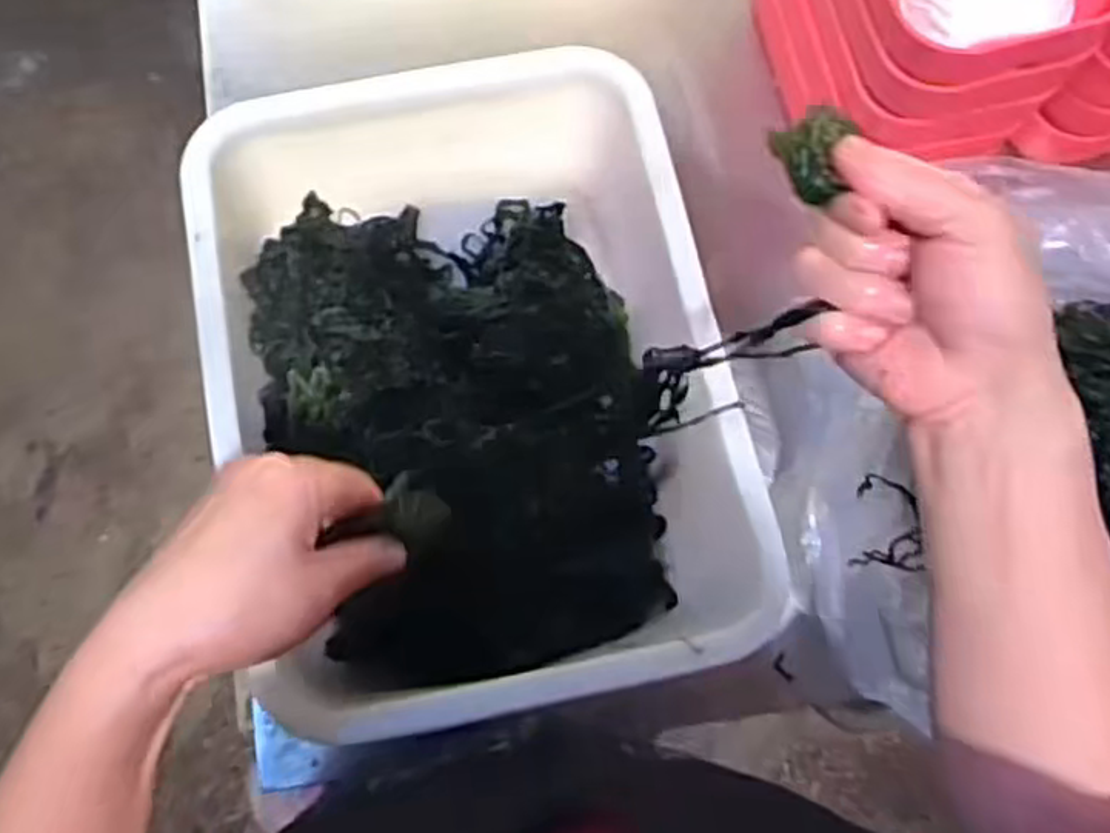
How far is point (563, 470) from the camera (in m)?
0.498
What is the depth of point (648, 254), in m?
0.504
